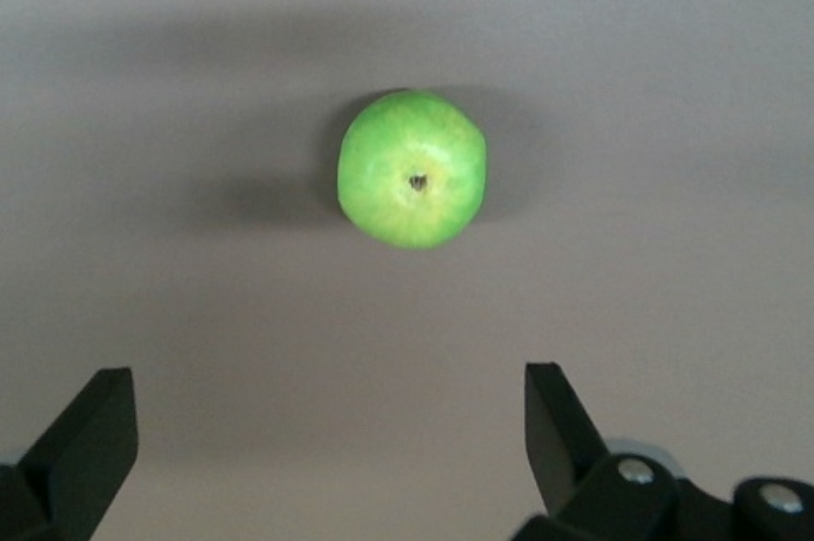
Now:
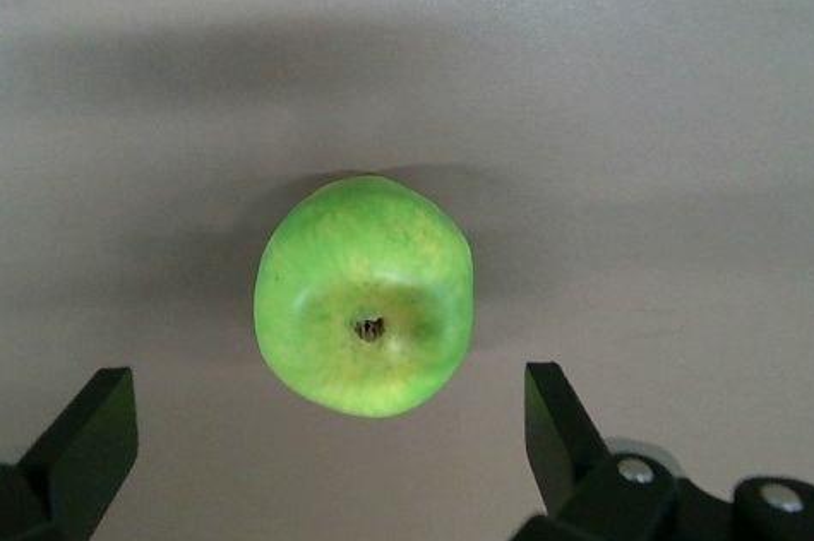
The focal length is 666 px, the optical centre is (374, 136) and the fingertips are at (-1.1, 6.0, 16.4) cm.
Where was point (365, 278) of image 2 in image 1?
[416, 147]
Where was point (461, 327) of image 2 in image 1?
[478, 184]
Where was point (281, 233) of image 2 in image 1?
[359, 121]
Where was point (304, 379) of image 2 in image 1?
[373, 215]
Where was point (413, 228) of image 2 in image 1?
[448, 118]
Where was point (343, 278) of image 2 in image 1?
[402, 147]
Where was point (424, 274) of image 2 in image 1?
[454, 146]
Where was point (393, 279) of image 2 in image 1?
[434, 149]
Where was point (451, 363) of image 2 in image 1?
[471, 209]
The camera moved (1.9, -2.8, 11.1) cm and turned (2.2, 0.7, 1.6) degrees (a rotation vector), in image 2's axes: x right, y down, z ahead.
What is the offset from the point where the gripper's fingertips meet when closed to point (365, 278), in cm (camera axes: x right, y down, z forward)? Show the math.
Same point in image 1: (416, 147)
Lens distortion: small
Corrected for the turn = (416, 147) rotated by (-2.2, -0.7, -1.6) degrees = (409, 172)
Shift in y = 172 - 278 = -106 px
Pixels from centre = 172 - 136 = 36 px
Depth = (focal length * move down - pixels from centre * move ahead) / shift = (666 * (-2.8) - 36 * 11.1) / (-106) = (-1864.8 - 399.6) / (-106) = -2264.4 / (-106) = 21.4 cm
Right of the camera = (x - centre x) * depth / focal length = (365 - 374) * 21.4 / 666 = -0.3 cm
Down from the camera = (y - centre y) * depth / focal length = (278 - 136) * 21.4 / 666 = 4.6 cm
From the fingertips = (right, down, depth) - fingertips = (-0.3, 4.6, 21.4) - (-1.1, 6.0, 16.4) = (0.8, -1.4, 5.0) cm
Would closing now pinch that exact spot? no
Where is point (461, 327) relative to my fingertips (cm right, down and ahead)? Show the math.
Same point in image 1: (478, 184)
Lens distortion: small
Corrected for the turn = (478, 184) rotated by (-2.2, -0.7, -1.6) degrees = (472, 207)
Shift in y = 207 - 327 = -120 px
Pixels from centre = 207 - 136 = 71 px
Depth = (focal length * move down - pixels from centre * move ahead) / shift = (666 * (-2.8) - 71 * 11.1) / (-120) = (-1864.8 - 788.1) / (-120) = -2652.9 / (-120) = 22.1 cm
Right of the camera = (x - centre x) * depth / focal length = (461 - 374) * 22.1 / 666 = 2.9 cm
Down from the camera = (y - centre y) * depth / focal length = (327 - 136) * 22.1 / 666 = 6.3 cm
From the fingertips = (right, down, depth) - fingertips = (2.9, 6.3, 22.1) - (-1.1, 6.0, 16.4) = (4.0, 0.3, 5.7) cm
Would closing now pinch that exact spot? no
